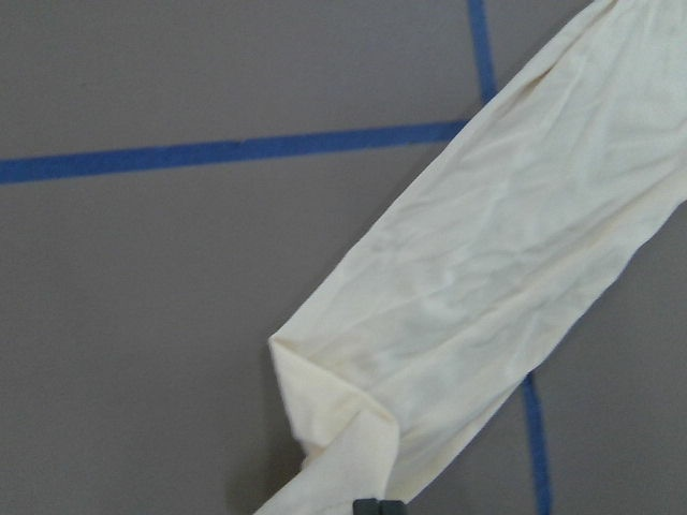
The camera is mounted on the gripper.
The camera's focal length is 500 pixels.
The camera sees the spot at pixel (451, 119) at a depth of 0.260 meters.
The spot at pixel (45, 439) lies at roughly 0.199 meters from the camera.
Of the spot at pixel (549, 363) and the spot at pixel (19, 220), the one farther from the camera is the spot at pixel (549, 363).
